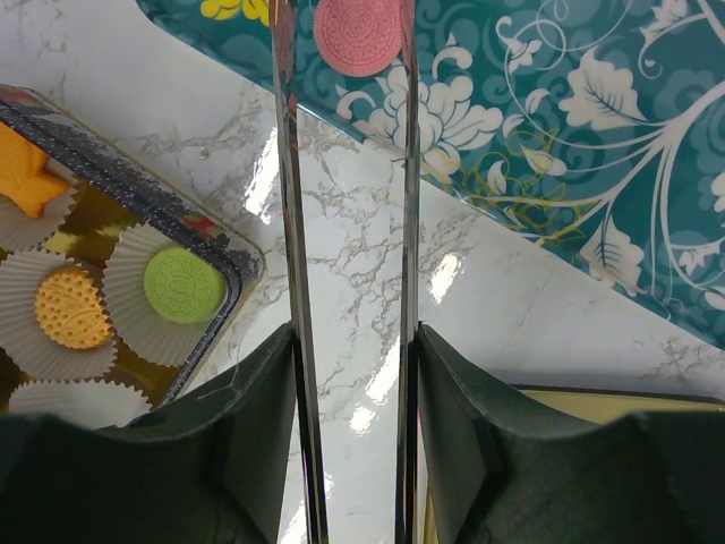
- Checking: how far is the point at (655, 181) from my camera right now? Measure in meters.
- I'd estimate 0.226 meters.
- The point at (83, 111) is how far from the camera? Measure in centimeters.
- Roughly 24.0 centimeters from the viewpoint.
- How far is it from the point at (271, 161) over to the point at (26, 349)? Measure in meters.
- 0.175 meters or so.
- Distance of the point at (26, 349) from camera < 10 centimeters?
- nope
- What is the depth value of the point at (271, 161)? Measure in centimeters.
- It's 24.1 centimeters away.
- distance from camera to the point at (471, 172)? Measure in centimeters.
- It's roughly 23.1 centimeters from the lens.
